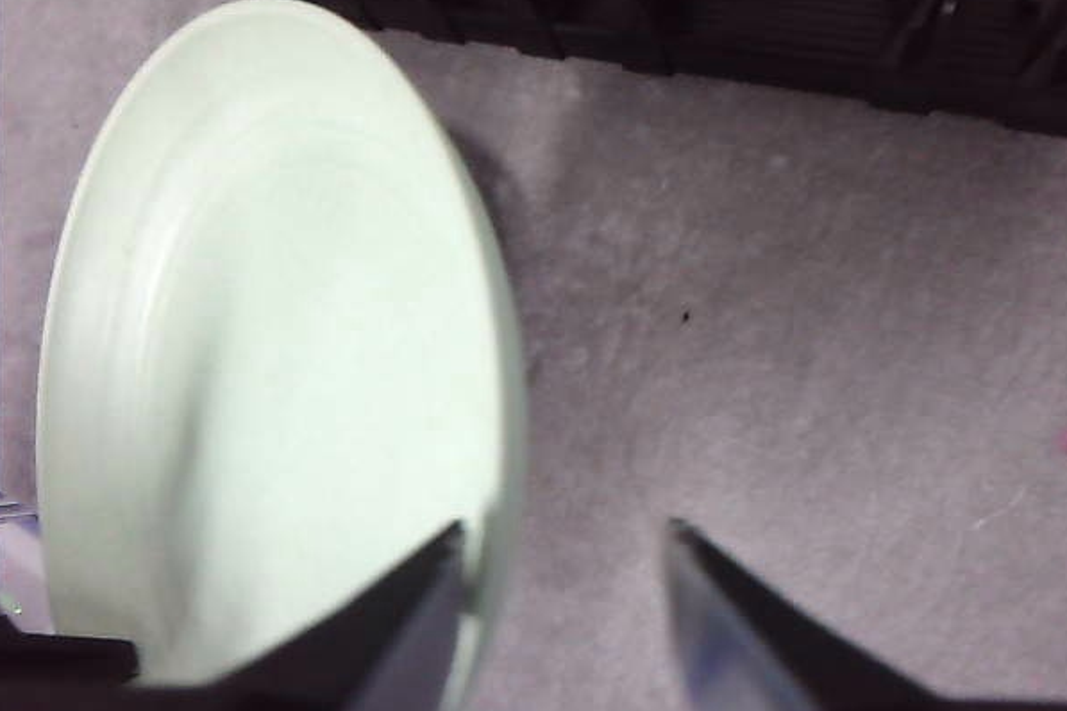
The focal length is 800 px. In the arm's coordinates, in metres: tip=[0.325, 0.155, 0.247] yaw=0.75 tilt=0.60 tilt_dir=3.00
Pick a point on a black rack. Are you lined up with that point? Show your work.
Black rack: pixel (798, 11)
Spot straight below the gripper: (789, 489)
Offset right in the image ≈ 0.008 m
Offset up in the image ≈ 0.203 m
Image right, in the arm's axes = (cos(yaw), sin(yaw)) = (cos(0.75), sin(0.75)) = (0.732, 0.682)
Image up, in the arm's axes = (-sin(yaw), cos(yaw)) = (-0.682, 0.732)
Move = offset right × image right + offset up × image up = 0.008 × (0.732, 0.682) + 0.203 × (-0.682, 0.732) = (-0.133, 0.154) m
New position = tip + move = (0.325, 0.155) + (-0.133, 0.154) = (0.192, 0.309) m
Length of the move = √((-0.133)² + 0.154²) = 0.203 m
Lined up (within 0.02 m)? 0.203 ≥ 0.02, so no
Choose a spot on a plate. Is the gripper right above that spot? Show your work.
Plate: pixel (261, 334)
Spot straight below the gripper: (789, 489)
Offset right in the image ≈ -0.116 m
Offset up in the image ≈ 0.047 m
Image right, in the arm's axes = (cos(yaw), sin(yaw)) = (cos(0.75), sin(0.75)) = (0.732, 0.682)
Image up, in the arm's axes = (-sin(yaw), cos(yaw)) = (-0.682, 0.732)
Move = offset right × image right + offset up × image up = -0.116 × (0.732, 0.682) + 0.047 × (-0.682, 0.732) = (-0.117, -0.045) m
New position = tip + move = (0.325, 0.155) + (-0.117, -0.045) = (0.208, 0.110) m
Length of the move = √((-0.117)² + (-0.045)²) = 0.125 m
Lined up (within 0.02 m)? 0.125 ≥ 0.02, so no
